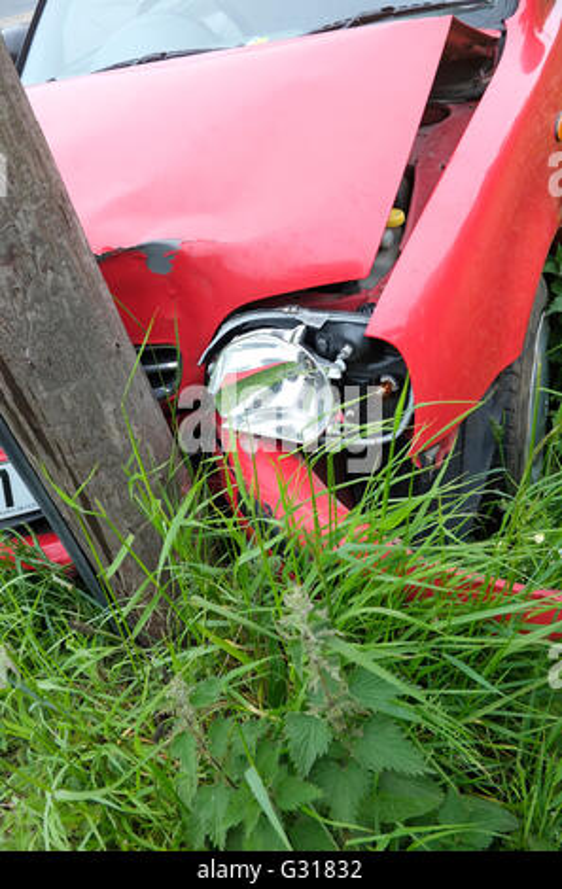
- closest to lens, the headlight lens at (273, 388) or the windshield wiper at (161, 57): headlight lens
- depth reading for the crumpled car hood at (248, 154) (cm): 226
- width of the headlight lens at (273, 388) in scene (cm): 22
